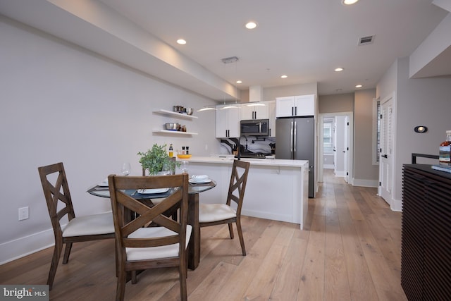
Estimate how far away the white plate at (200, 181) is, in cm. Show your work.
Opposite edges: (188, 181), (211, 181)
Real span: about 22.5 cm
Span in pixels = 211 - 188 = 23 px
Focal length: about 220 px
Depth = focal length * real span / span in pixels = 220 * 22.5 / 23 = 215.2 cm
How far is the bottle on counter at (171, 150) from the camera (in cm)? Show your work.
Opposite edges: (170, 143), (171, 157)
Real span: about 26.1 cm
Span in pixels = sqrt((171 - 170)^2 + (157 - 143)^2) = 14 px
Depth = focal length * real span / span in pixels = 220 * 26.1 / 14 = 410.1 cm
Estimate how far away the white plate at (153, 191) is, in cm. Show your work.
Opposite edges: (137, 191), (168, 190)
Real span: about 24.6 cm
Span in pixels = sqrt((168 - 137)^2 + (191 - 190)^2) = 31 px
Depth = focal length * real span / span in pixels = 220 * 24.6 / 31 = 174.6 cm
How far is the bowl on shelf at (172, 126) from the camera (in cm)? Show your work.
Opposite edges: (163, 126), (178, 126)
Real span: about 27.2 cm
Span in pixels = 178 - 163 = 15 px
Depth = focal length * real span / span in pixels = 220 * 27.2 / 15 = 398.9 cm
